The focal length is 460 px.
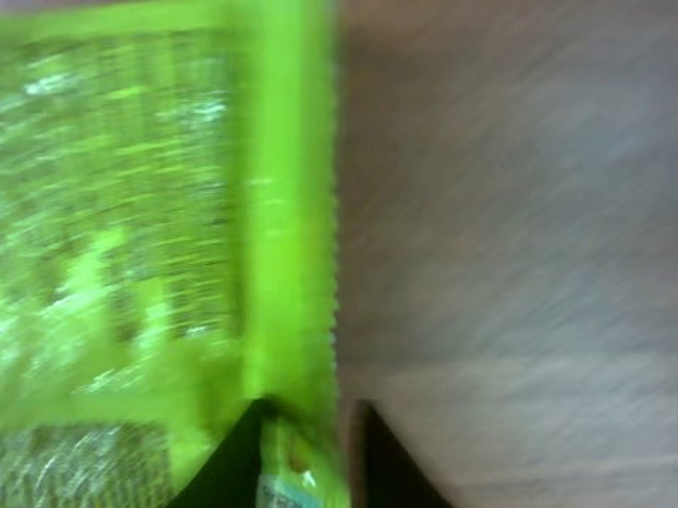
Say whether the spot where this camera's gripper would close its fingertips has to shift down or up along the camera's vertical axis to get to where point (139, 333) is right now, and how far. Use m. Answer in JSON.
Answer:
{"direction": "up", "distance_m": 0.018}

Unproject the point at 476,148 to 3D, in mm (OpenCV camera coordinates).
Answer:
(27, -21, 92)

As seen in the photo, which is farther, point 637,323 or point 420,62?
point 637,323

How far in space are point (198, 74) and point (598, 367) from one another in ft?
0.370

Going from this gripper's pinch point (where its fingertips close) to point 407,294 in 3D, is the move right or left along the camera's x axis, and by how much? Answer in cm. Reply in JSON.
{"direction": "right", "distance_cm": 2.0}

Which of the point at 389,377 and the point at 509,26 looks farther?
the point at 389,377

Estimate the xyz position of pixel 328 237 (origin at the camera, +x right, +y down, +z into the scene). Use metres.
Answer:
(-0.002, -0.003, 0.093)

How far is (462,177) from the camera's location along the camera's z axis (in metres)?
0.094

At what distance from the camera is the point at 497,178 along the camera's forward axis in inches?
3.73

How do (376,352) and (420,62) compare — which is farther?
(376,352)

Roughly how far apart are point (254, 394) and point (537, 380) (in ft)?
0.225

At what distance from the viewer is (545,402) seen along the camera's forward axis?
118 mm

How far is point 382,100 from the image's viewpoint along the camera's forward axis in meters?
0.086

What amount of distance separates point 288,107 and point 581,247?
0.230 feet

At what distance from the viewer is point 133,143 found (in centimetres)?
8.1

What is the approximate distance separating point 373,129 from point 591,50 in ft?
0.143

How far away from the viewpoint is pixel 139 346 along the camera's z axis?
0.311ft

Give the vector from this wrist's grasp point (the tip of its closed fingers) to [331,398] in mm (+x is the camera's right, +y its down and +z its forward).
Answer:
(4, -1, 13)

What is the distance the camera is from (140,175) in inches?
3.27

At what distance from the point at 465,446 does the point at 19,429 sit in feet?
0.347

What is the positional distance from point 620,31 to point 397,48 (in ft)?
0.140

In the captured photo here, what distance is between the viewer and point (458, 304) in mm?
104

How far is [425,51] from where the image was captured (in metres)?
0.084

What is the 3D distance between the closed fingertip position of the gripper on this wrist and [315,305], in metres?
0.024

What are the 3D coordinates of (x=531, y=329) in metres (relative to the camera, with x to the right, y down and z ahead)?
(0.045, 0.018, 0.109)
